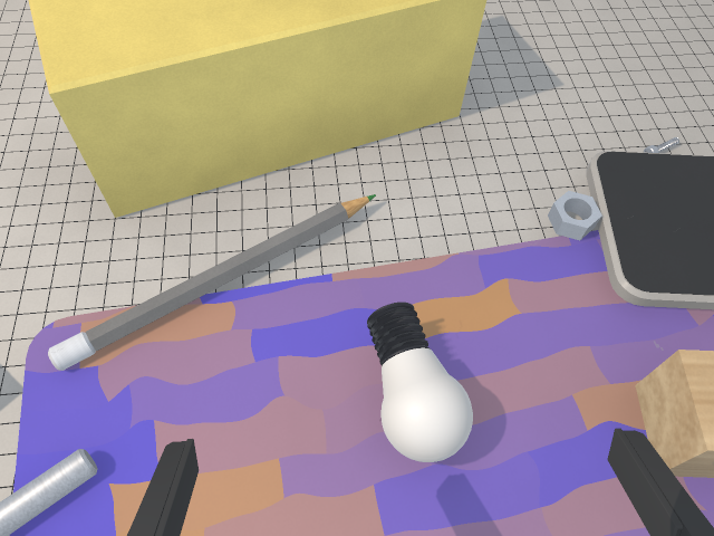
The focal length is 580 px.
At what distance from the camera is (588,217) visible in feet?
0.741

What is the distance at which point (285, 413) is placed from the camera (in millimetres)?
186

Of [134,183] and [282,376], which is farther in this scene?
[134,183]

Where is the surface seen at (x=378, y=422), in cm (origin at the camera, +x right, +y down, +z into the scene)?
(0.7, 4.9, 18.5)

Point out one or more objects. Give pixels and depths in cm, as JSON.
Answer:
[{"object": "bulb", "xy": [417, 389], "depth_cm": 16.4}, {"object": "pencil", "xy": [200, 285], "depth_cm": 20.1}, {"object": "nut", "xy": [577, 207], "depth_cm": 23.0}, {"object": "bolt", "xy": [662, 146], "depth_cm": 25.1}, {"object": "block", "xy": [243, 83], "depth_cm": 19.9}]

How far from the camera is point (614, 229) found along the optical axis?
0.219m

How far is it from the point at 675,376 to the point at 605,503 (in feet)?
0.142

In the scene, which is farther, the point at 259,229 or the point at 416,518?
the point at 259,229

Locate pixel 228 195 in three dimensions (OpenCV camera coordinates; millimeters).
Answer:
(-52, -29, 235)

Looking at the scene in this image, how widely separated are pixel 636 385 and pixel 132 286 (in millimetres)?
179

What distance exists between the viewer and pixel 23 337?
200mm

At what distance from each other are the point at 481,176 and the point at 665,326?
0.091m

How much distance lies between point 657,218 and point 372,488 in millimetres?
147

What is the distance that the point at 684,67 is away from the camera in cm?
28.7

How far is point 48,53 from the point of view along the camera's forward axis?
181 millimetres

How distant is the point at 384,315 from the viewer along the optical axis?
183 millimetres

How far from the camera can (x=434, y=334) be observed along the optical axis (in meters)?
0.202

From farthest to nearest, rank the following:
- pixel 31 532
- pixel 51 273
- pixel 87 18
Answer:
pixel 51 273 → pixel 87 18 → pixel 31 532
